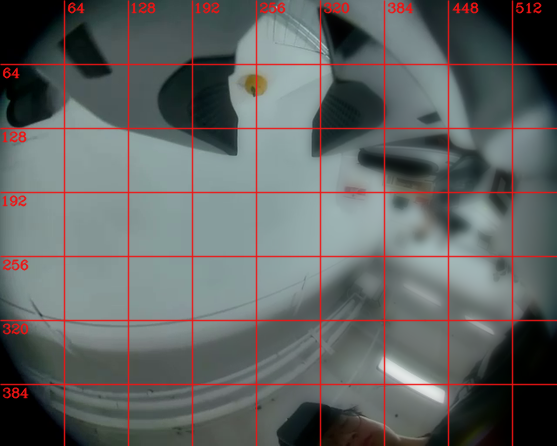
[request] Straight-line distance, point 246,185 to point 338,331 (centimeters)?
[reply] I get 207.5 cm.
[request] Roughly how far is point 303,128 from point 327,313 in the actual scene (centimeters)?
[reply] I'd say 313.9 cm.
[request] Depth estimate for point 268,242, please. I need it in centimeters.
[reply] Depth: 89.3 cm.
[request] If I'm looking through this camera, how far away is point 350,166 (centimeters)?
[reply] Estimated at 104.0 cm.
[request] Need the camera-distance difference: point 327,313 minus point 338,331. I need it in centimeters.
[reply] I'd say 96.6 cm.
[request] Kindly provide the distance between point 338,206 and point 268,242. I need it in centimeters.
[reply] That's roughly 83.4 cm.
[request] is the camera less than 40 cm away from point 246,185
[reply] nope
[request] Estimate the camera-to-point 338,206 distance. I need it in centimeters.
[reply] Somewhere near 125.9 cm.
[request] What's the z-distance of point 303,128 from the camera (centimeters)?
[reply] I'd say 73.6 cm.
